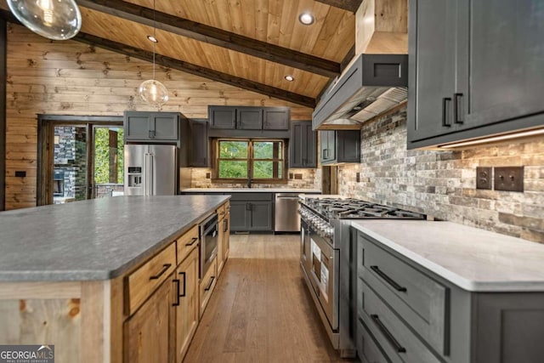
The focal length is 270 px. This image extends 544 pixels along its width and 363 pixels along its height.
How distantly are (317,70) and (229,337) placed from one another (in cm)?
354

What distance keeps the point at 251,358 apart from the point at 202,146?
4394 mm

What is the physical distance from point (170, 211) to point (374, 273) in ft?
4.76

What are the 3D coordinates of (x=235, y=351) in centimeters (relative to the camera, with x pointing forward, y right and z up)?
(179, -24, -114)

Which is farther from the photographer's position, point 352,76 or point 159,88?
point 159,88

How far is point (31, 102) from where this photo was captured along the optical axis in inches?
214

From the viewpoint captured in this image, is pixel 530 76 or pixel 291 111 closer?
pixel 530 76

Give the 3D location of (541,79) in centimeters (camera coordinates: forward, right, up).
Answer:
(83, 83, 31)

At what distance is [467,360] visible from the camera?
776 millimetres

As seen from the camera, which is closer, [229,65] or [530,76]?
[530,76]

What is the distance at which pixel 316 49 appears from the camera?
12.2 feet

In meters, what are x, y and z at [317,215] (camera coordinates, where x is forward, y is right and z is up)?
(2.30, 0.39, -0.29)

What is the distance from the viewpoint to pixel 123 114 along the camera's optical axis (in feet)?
17.1

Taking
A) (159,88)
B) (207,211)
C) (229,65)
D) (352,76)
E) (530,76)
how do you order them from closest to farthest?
1. (530,76)
2. (352,76)
3. (207,211)
4. (159,88)
5. (229,65)

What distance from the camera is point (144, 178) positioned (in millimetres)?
4801

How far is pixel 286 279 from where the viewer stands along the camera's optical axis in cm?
300

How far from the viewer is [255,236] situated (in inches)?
199

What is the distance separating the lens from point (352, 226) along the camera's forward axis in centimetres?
172

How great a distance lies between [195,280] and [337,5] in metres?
2.76

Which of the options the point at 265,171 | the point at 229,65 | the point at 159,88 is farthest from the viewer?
the point at 265,171

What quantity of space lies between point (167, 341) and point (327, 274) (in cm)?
111

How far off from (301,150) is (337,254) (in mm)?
3963

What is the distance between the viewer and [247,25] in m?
3.55
